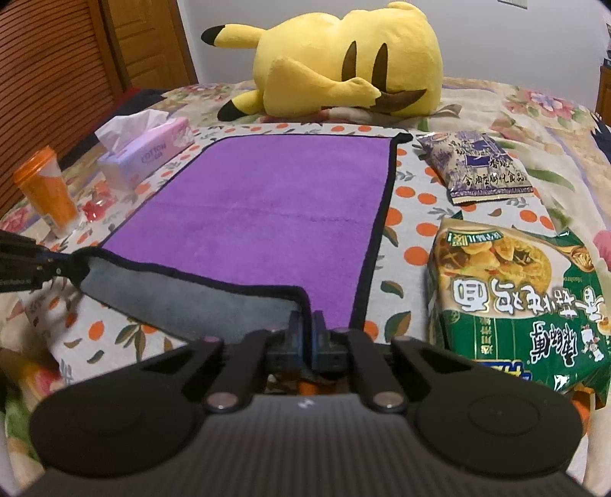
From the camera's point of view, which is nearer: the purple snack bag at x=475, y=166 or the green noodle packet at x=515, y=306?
The green noodle packet.

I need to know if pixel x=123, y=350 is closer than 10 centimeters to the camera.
No.

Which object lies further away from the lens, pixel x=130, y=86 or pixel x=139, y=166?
Pixel x=130, y=86.

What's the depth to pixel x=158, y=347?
18 centimeters.

